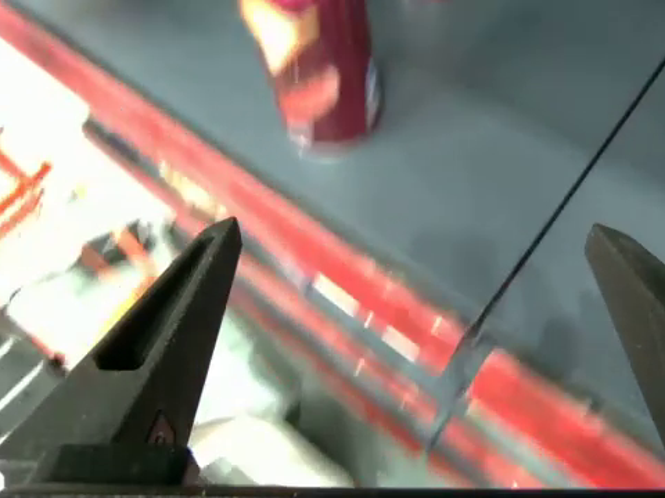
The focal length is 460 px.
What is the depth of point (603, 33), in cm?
32.9
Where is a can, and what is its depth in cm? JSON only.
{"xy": [311, 33], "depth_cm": 21.9}
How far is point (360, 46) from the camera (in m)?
0.243
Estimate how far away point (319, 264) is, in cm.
29.4
